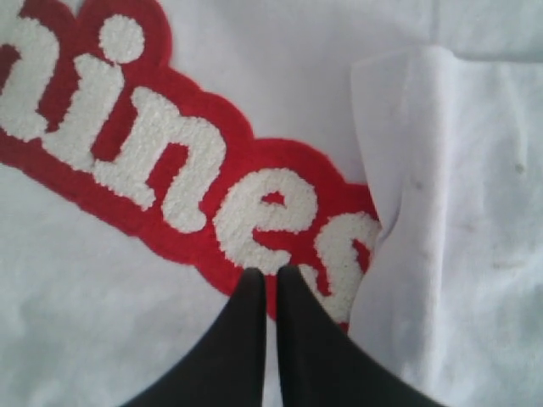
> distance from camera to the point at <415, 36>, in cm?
15.4 cm.
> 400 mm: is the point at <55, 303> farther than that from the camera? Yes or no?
No.
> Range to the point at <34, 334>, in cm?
17.8 cm.
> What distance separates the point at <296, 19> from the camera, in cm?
15.8 cm.
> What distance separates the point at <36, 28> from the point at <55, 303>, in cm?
11.2 cm.
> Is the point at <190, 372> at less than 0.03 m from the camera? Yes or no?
No.
